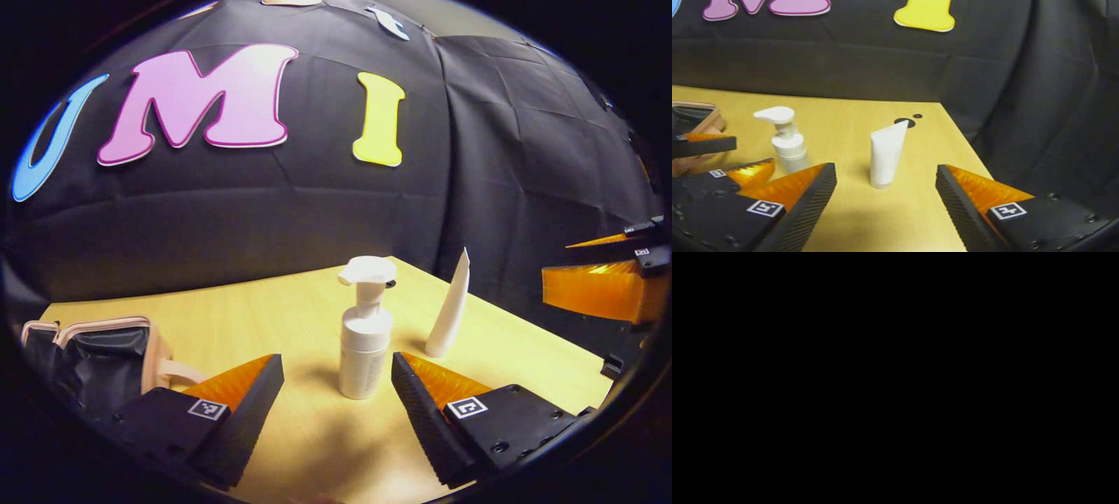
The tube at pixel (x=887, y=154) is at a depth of 25.3 cm.
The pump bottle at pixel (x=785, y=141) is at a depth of 23.1 cm.
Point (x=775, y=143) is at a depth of 22.7 cm.
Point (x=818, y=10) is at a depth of 34.1 cm.
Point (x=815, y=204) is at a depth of 10.1 cm.
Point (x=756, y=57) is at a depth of 40.2 cm.
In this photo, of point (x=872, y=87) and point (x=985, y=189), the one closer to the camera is point (x=985, y=189).
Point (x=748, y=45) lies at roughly 36.5 cm from the camera.
